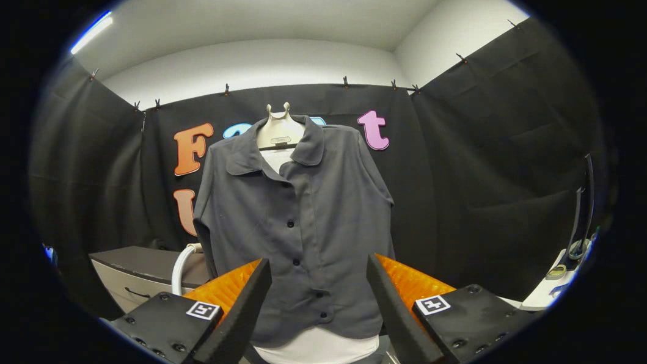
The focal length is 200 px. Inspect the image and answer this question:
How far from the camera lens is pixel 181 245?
35.85 inches

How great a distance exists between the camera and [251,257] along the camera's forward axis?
383 millimetres

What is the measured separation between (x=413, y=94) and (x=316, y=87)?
839 mm

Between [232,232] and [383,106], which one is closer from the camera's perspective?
[232,232]

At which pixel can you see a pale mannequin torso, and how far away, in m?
[279, 130], 0.499 m

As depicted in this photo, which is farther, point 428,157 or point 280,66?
point 280,66

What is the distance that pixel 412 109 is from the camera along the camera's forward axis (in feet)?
4.364

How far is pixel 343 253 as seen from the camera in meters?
0.416

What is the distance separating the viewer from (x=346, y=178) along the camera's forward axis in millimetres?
466

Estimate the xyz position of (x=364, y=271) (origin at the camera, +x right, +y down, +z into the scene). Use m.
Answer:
(0.094, 0.233, 0.405)

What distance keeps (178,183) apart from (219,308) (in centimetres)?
117.2

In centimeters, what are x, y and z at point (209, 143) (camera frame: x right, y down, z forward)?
(-68.8, -26.6, 104.6)

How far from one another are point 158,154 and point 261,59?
160.8 cm

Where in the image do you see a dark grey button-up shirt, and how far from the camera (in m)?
(297, 219), 0.424 m

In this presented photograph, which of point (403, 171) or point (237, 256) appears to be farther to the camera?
point (403, 171)

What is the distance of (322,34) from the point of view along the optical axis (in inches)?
74.86

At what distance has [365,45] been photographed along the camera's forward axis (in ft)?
7.040

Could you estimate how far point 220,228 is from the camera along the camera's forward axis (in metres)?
0.386

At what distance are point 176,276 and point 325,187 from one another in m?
0.462
